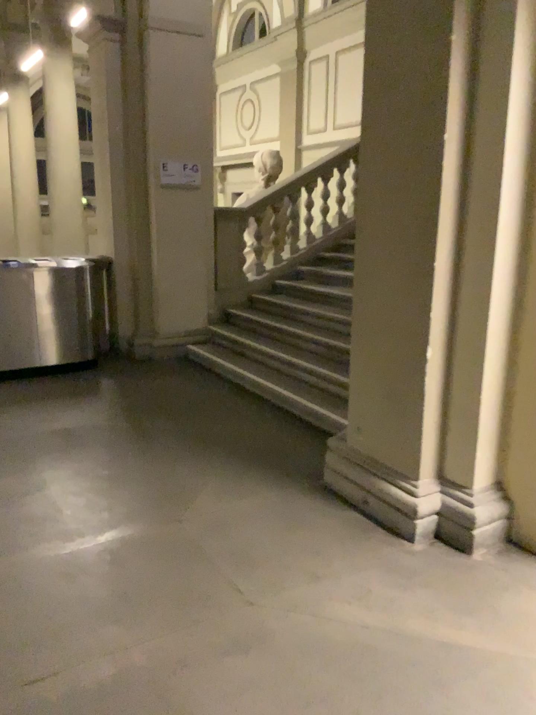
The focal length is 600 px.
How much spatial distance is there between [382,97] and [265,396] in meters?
2.50

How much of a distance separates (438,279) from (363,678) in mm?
1594

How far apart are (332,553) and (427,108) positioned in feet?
6.42

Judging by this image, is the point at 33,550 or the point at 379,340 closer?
the point at 33,550

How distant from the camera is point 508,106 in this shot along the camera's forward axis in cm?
237

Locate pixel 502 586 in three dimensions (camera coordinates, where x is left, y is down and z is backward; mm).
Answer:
(-955, 959, -2418)

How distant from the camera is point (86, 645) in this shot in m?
2.05

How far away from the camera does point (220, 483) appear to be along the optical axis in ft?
10.9

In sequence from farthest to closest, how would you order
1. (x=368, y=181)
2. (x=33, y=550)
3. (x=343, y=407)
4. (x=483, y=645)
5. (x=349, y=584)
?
(x=343, y=407) → (x=368, y=181) → (x=33, y=550) → (x=349, y=584) → (x=483, y=645)

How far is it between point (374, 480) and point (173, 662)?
1340 millimetres

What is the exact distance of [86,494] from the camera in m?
3.16

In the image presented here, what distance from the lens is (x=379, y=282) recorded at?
289cm

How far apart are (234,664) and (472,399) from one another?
1.51 m

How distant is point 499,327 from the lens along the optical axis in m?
2.58

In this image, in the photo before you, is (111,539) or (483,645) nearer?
(483,645)

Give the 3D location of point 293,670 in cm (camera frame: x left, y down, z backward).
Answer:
(-9, 105, -196)

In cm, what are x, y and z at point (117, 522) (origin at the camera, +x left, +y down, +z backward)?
(72, 83, -288)

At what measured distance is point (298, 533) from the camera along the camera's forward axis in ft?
9.18

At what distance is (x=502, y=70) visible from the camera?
2.36m

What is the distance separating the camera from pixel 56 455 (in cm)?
364

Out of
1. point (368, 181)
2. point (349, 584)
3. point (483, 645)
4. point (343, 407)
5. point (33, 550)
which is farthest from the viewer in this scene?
point (343, 407)

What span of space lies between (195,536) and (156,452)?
1.05 m

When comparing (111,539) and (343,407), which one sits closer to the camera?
(111,539)
